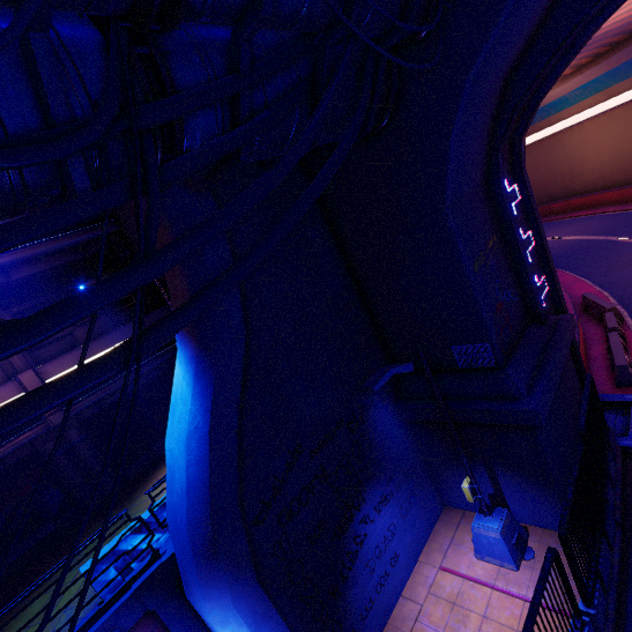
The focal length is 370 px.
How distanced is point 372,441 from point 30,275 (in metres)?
11.5

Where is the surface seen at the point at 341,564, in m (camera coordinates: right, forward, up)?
(0.58, 8.00, -5.55)

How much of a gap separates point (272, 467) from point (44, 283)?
32.9ft

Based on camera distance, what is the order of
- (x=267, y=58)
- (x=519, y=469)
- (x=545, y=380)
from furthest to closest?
(x=519, y=469) > (x=545, y=380) > (x=267, y=58)

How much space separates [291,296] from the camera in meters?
8.31

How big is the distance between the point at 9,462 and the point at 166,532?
6.06 metres

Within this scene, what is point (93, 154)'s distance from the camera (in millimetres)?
3558

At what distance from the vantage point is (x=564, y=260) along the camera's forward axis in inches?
1015

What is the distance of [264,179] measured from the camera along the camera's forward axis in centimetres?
388

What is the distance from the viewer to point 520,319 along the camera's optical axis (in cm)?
937

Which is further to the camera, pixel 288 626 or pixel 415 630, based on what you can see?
pixel 415 630

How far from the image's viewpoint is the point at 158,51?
12.3ft

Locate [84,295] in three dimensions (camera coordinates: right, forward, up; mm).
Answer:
(-1604, 2640, 138)

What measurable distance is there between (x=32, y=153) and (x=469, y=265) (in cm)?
735

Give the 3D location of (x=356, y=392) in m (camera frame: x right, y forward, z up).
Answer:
(1.03, 9.20, -1.94)

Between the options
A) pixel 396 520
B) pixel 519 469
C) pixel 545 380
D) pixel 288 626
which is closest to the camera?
pixel 288 626

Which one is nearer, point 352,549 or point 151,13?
point 151,13

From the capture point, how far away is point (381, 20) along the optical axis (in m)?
5.37

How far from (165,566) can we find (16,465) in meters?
6.95

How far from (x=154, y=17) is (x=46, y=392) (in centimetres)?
306

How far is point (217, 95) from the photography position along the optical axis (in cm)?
393

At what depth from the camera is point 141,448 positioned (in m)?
13.1

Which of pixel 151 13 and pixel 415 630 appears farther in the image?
pixel 415 630
